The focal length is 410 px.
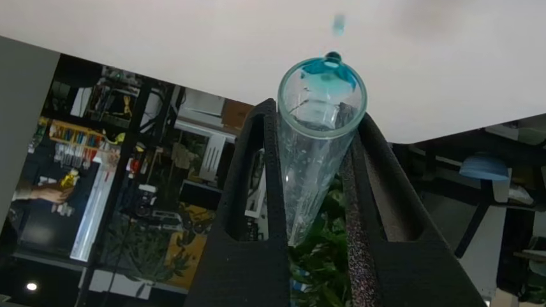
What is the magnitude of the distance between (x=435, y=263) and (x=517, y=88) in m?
0.226

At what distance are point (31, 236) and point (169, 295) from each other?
5.219 ft

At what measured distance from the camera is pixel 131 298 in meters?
3.317

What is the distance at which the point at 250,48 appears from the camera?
0.310m

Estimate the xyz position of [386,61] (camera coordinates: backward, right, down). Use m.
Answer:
(-0.269, 0.075, -0.061)

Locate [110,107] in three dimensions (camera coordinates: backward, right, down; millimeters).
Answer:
(-2858, -1138, -325)

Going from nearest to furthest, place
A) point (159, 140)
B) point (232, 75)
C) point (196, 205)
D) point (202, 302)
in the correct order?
1. point (202, 302)
2. point (232, 75)
3. point (159, 140)
4. point (196, 205)

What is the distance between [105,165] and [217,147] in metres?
0.824

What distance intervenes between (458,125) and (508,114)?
0.064m

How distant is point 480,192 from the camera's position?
7.441ft

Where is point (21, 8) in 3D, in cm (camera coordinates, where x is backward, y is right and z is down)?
(-35.3, -22.1, -12.8)

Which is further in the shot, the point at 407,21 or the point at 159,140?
the point at 159,140

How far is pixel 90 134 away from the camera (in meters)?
2.139

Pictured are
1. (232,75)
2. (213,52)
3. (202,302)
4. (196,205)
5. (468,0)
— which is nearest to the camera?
(202,302)

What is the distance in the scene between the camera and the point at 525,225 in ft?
9.718

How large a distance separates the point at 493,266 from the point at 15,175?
3.084 meters

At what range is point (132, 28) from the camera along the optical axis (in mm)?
332

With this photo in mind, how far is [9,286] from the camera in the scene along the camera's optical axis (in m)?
3.837

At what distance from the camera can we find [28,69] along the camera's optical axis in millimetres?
779

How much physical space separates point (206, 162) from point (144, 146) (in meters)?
0.918

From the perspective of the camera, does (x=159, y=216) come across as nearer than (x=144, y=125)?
No

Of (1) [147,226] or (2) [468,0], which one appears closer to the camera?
(2) [468,0]

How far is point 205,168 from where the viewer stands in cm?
304.1
